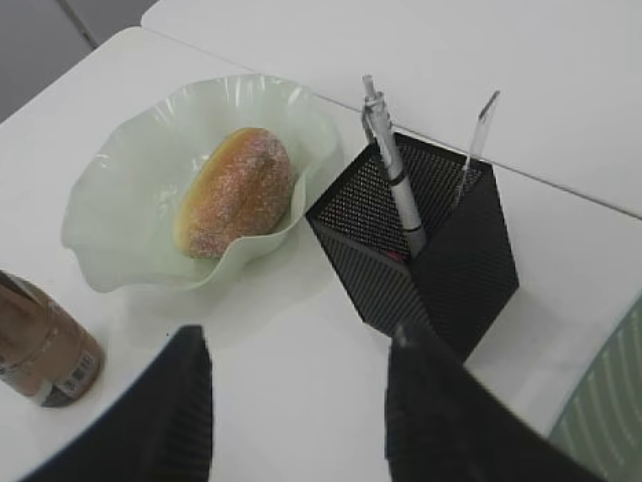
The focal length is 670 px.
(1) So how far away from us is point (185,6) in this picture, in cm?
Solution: 80.2
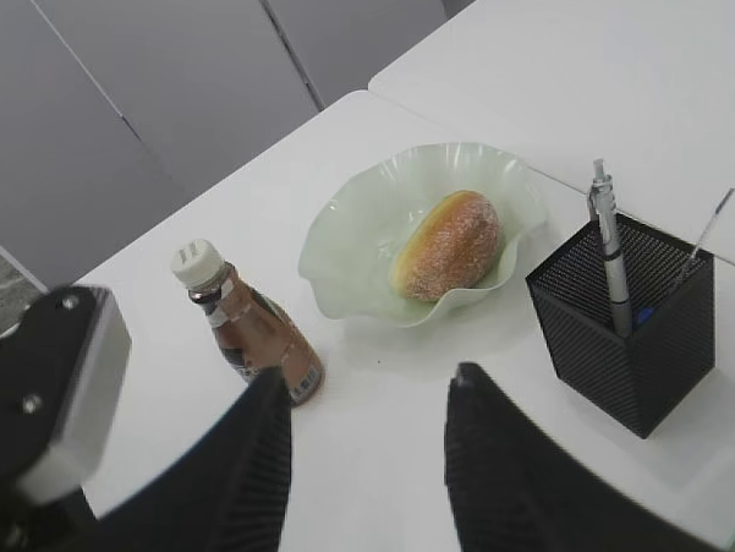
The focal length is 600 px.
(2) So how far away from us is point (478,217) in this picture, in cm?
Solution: 49.1
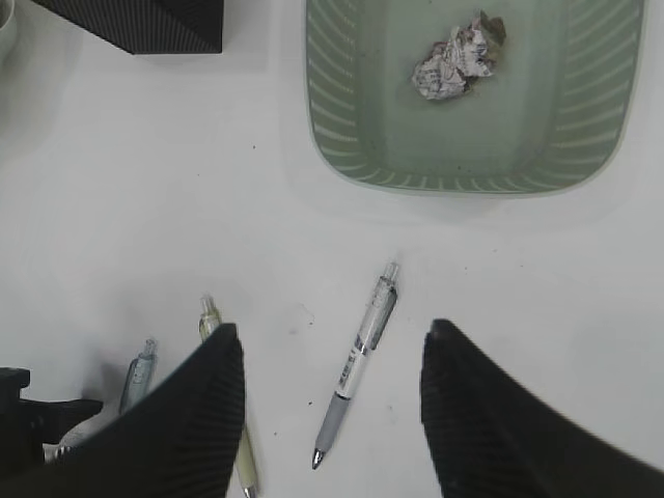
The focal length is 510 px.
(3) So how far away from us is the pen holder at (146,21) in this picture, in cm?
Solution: 29.5
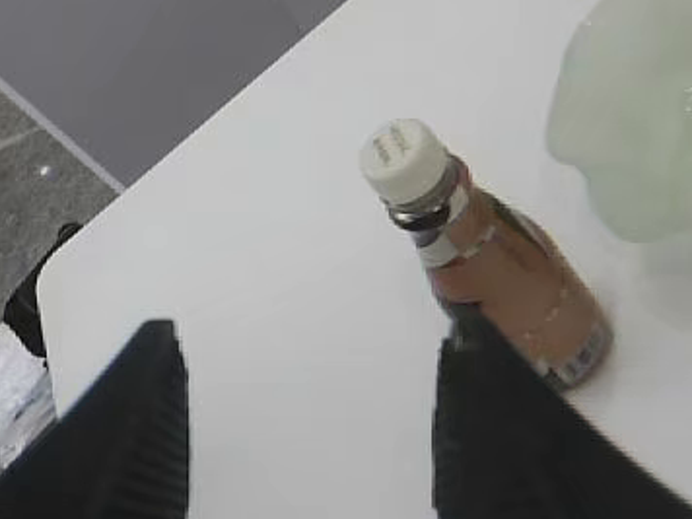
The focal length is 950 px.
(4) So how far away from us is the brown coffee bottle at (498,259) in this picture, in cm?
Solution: 40.3
